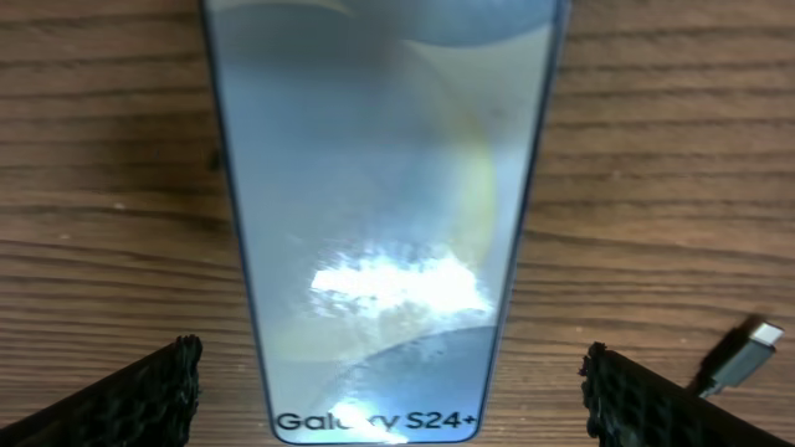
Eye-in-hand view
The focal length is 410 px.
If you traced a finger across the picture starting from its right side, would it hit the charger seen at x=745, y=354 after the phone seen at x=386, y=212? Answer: no
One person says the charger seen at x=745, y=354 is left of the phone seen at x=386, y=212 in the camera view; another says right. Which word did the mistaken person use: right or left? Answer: left
